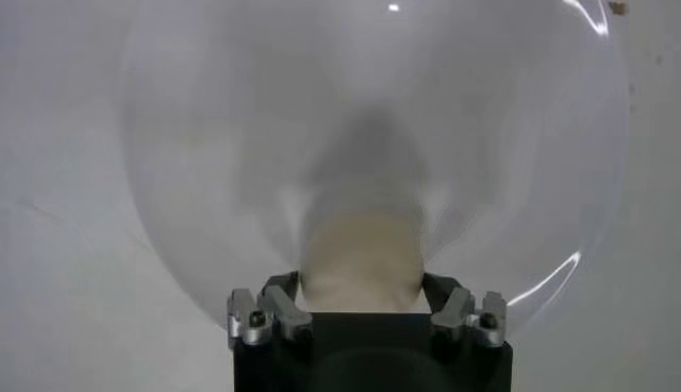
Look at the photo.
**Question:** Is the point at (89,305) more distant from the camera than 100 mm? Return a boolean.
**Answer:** true

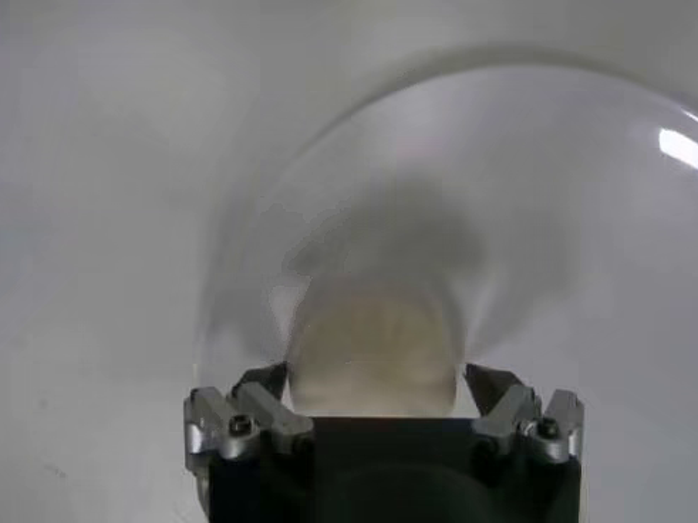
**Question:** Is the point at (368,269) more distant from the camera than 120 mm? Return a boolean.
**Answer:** true

